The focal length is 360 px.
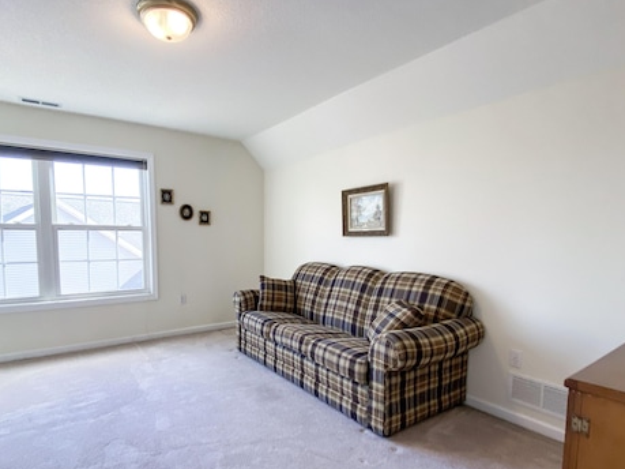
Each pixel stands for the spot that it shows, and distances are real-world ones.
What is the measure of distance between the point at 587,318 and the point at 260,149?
3.60 metres

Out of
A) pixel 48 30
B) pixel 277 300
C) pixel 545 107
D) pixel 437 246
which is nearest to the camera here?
pixel 48 30

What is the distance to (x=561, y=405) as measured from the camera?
225 cm

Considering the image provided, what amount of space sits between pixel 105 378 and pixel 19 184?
6.80ft

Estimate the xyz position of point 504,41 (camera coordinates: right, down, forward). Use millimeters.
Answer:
(1085, -1092, 2371)

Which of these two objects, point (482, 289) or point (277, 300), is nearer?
point (482, 289)

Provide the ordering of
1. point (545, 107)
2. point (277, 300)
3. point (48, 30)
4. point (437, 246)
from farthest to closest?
point (277, 300)
point (437, 246)
point (545, 107)
point (48, 30)

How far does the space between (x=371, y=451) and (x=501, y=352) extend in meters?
1.18

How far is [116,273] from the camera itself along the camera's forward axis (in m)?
3.81

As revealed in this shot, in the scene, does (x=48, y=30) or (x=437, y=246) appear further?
(x=437, y=246)

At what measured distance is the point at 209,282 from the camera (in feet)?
14.5

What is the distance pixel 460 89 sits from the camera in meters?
2.74

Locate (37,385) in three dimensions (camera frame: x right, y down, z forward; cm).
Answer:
(-222, 122, 259)

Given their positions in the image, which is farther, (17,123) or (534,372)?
(17,123)

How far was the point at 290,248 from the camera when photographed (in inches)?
177

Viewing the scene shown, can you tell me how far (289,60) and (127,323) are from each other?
3.12m

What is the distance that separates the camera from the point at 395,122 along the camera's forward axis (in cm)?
325

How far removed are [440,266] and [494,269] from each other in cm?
40

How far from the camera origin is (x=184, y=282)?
13.8 ft

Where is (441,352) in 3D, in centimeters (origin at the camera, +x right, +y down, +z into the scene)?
(79, 74, 229)

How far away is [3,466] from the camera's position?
63.7 inches

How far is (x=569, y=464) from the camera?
3.97 ft

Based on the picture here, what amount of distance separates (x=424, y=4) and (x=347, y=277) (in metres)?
2.08
